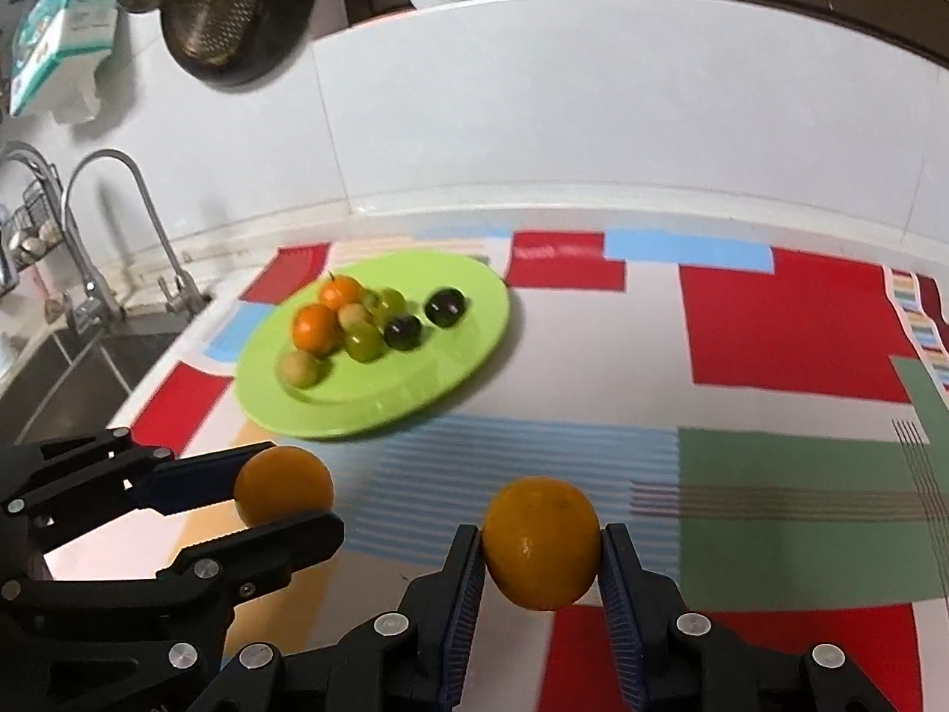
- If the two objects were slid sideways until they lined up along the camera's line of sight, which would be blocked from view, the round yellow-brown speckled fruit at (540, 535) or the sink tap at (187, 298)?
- the sink tap
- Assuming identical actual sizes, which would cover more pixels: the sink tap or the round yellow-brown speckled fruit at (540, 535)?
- the round yellow-brown speckled fruit
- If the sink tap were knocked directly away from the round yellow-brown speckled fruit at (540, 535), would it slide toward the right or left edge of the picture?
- left
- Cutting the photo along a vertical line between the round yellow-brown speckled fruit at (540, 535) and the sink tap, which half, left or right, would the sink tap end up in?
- left
